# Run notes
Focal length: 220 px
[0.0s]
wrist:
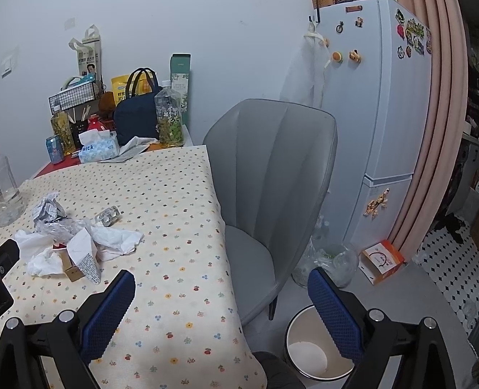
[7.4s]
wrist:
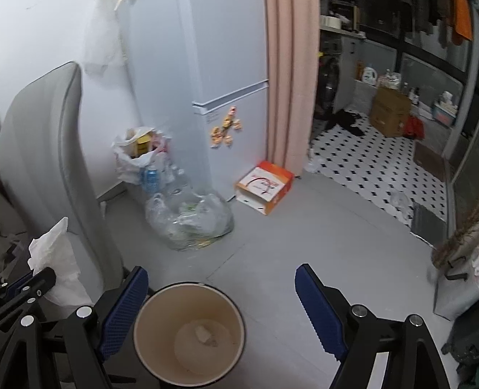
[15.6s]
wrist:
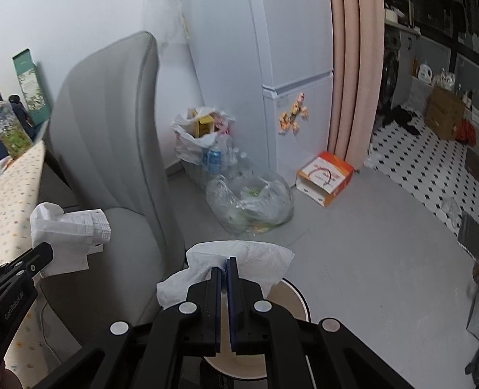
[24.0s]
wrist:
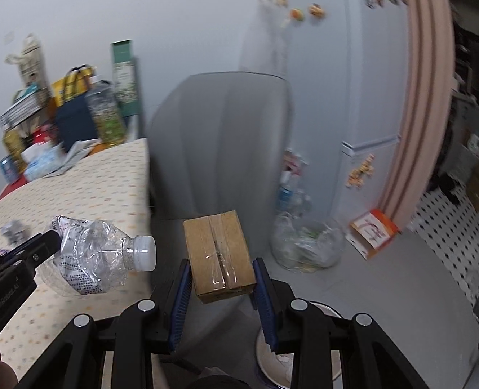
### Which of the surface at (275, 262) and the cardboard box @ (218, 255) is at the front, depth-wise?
cardboard box @ (218, 255)

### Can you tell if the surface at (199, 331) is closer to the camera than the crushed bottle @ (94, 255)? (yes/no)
No.

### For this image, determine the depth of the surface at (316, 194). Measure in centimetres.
110.8

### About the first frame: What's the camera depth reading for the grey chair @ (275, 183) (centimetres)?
67.3

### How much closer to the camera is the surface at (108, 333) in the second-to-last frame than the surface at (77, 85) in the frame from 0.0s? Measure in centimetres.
65.9

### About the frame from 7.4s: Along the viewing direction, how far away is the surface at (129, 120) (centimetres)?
108.8

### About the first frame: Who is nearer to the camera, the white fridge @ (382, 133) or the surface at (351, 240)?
white fridge @ (382, 133)

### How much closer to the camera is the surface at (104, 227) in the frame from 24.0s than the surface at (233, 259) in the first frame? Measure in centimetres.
52.5

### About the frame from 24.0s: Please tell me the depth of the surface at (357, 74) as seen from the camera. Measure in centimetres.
62.1

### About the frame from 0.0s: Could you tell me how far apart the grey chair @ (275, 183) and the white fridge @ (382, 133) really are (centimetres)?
56.1

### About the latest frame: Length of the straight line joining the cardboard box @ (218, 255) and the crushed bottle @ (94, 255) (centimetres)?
11.4

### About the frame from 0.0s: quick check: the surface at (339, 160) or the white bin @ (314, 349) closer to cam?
white bin @ (314, 349)

